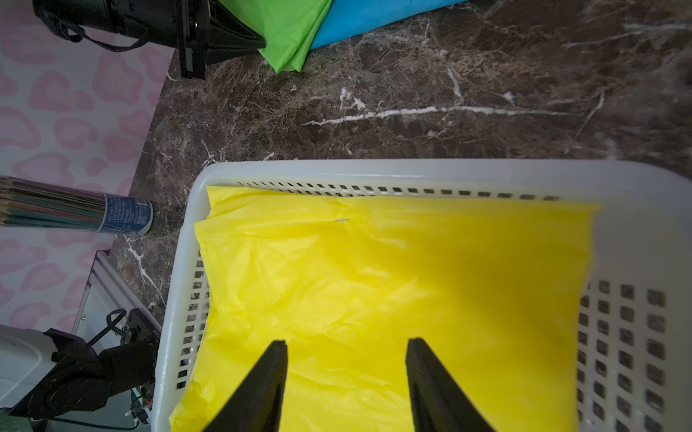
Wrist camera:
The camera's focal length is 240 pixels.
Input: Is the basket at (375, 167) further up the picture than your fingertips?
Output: yes
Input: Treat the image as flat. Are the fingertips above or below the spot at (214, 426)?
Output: above
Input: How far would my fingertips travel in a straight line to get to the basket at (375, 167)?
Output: 10.7 centimetres
